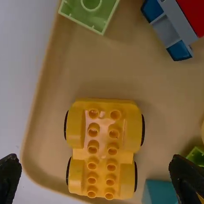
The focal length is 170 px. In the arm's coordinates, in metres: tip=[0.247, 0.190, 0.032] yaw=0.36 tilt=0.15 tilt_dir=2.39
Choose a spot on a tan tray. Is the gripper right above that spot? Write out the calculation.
Tan tray: pixel (115, 72)
Going straight down, the gripper lands at: (97, 131)
Gap right in the image ≈ 0.014 m
Gap up in the image ≈ 0.044 m
Image right, in the arm's axes = (cos(yaw), sin(yaw)) = (cos(0.36), sin(0.36)) = (0.936, 0.352)
Image up, in the arm's axes = (-sin(yaw), cos(yaw)) = (-0.352, 0.936)
Move = gap right × image right + gap up × image up = 0.014 × (0.936, 0.352) + 0.044 × (-0.352, 0.936) = (-0.002, 0.046) m
Goal = tip + move = (0.247, 0.190) + (-0.002, 0.046) = (0.245, 0.236) m
Length of the move = √((-0.002)² + 0.046²) = 0.046 m
Lined up (within 0.02 m)? 0.046 ≥ 0.02, so no
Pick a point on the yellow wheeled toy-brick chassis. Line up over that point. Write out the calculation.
Yellow wheeled toy-brick chassis: pixel (102, 147)
Going straight down, the gripper lands at: (97, 131)
Gap right in the image ≈ 0.005 m
Gap up in the image ≈ -0.016 m
Image right, in the arm's axes = (cos(yaw), sin(yaw)) = (cos(0.36), sin(0.36)) = (0.936, 0.352)
Image up, in the arm's axes = (-sin(yaw), cos(yaw)) = (-0.352, 0.936)
Move = gap right × image right + gap up × image up = 0.005 × (0.936, 0.352) + (-0.016) × (-0.352, 0.936) = (0.010, -0.013) m
Goal = tip + move = (0.247, 0.190) + (0.010, -0.013) = (0.257, 0.177) m
Length of the move = √(0.010² + (-0.013)²) = 0.016 m
Lined up to begin with (within 0.02 m)? 0.016 < 0.02, so yes
